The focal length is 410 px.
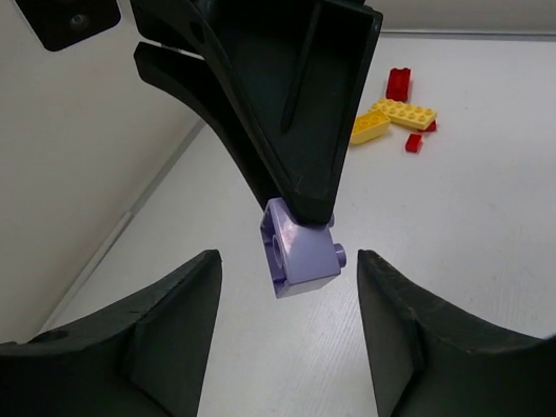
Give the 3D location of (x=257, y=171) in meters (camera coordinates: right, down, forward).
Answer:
(-0.009, -0.016, 0.176)

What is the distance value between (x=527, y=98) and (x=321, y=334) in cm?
42.7

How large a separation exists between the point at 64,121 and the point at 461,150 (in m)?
0.49

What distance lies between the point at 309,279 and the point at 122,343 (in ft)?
0.25

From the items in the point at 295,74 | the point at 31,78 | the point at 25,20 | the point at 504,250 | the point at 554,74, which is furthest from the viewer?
the point at 554,74

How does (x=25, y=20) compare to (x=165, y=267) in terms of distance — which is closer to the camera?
(x=25, y=20)

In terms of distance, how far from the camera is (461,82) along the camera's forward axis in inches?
23.46

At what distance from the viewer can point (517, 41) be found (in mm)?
628

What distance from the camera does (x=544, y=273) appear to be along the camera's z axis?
0.39 metres

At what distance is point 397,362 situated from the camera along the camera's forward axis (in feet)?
0.28

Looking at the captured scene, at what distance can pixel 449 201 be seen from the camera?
0.47m

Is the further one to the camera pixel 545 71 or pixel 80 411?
pixel 545 71

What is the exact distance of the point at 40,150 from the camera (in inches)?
19.25

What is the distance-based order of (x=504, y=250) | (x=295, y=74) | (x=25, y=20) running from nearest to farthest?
(x=295, y=74) → (x=25, y=20) → (x=504, y=250)

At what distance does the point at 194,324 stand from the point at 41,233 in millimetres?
470

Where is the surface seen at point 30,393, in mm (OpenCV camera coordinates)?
(-31, 23, 53)

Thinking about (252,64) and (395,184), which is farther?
(395,184)

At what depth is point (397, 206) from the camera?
48.1cm

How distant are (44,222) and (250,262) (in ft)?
0.84

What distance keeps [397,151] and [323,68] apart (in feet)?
1.33

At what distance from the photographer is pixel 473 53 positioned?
2.079ft

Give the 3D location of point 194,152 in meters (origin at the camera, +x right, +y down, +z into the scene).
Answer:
(-0.128, -0.087, 0.643)

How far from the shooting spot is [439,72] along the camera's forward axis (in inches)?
24.53
